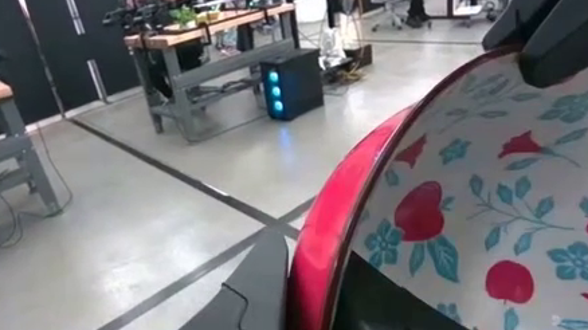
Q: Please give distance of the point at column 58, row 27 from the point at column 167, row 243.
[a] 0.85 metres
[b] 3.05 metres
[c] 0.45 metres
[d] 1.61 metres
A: b
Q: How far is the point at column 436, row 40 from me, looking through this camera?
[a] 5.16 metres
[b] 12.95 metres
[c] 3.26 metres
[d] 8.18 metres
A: a
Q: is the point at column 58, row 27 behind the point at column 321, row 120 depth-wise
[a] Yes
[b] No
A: a
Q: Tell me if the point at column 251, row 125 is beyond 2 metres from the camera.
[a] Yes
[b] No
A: a
